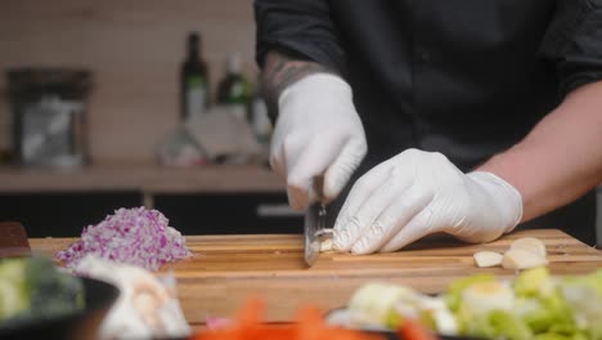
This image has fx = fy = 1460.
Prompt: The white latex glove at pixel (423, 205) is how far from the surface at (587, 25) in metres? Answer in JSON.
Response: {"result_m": 0.33}

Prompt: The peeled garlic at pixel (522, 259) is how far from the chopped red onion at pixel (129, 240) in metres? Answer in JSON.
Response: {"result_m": 0.36}

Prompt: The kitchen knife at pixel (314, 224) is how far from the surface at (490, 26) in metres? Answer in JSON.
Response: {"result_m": 0.45}

